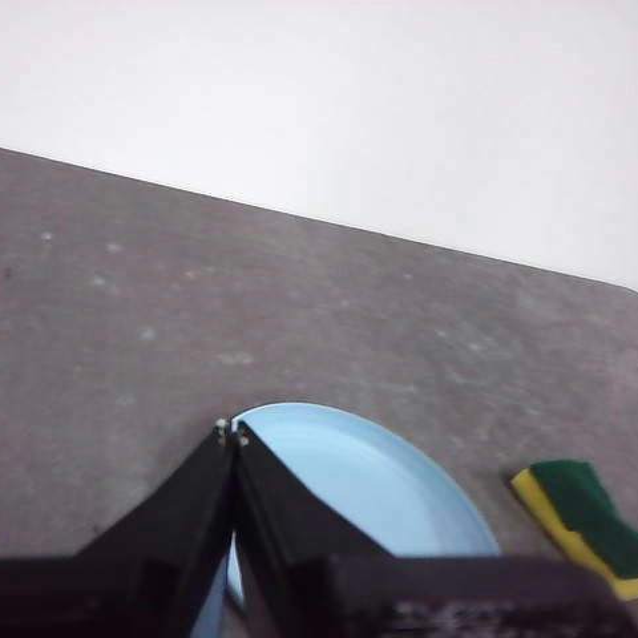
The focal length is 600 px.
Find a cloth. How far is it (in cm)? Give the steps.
Position in the image: (584, 520)
Edges: (562, 550), (615, 508)
Span in the image = sqrt((615 - 562)^2 + (550 - 508)^2) = 68 px
Actual span ≈ 4.9 cm
Distance from the camera = focal length * actual span / span in the image = 600 * 4.9 / 68 = 43.2 cm
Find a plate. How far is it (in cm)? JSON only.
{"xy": [368, 487], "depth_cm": 43.4}
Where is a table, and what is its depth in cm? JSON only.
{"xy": [35, 306], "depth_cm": 48.5}
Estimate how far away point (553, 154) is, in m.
0.877
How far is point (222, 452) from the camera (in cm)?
11.3
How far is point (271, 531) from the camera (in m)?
0.085
